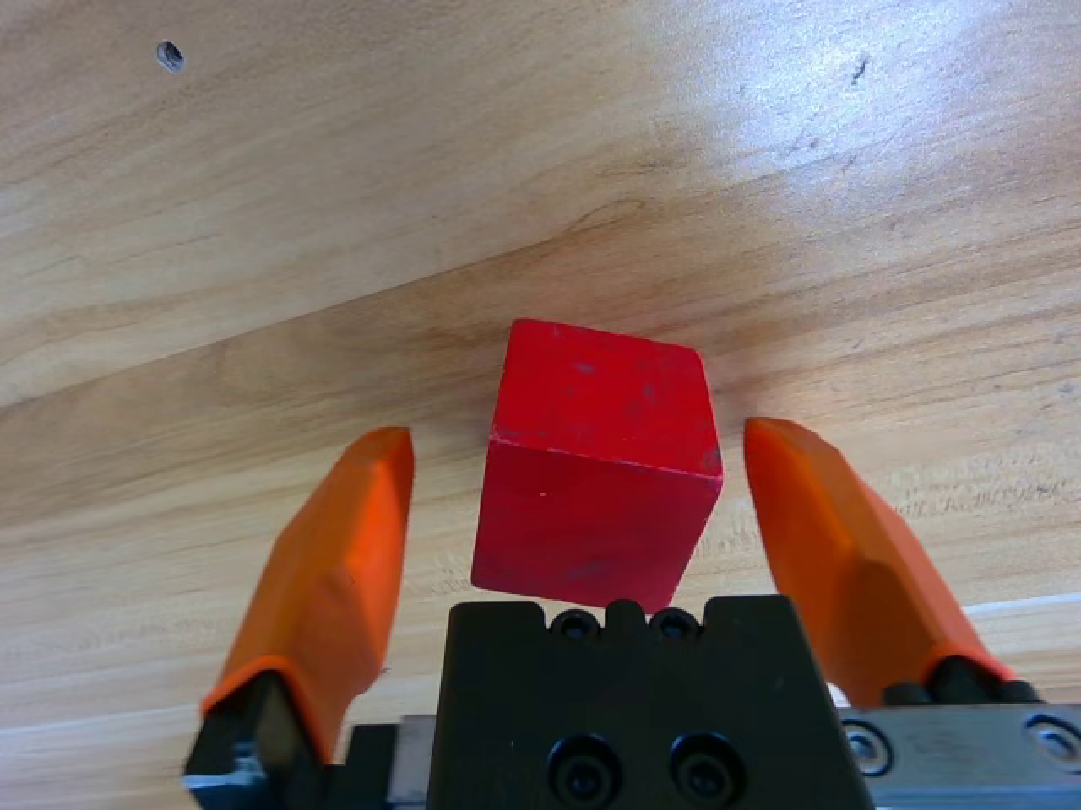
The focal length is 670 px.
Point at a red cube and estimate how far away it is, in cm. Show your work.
Pixel: (595, 464)
Edge pixels: (487, 450), (720, 489)
Apparent size = sqrt((720 - 487)**2 + (489 - 450)**2) = 236 px
True size ~ 4.0 cm
Distance from the camera = focal length * true size / apparent size = 670 * 4.0 / 236 = 11.4 cm
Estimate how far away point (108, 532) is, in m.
0.20
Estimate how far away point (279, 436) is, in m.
0.17
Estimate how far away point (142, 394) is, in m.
0.16
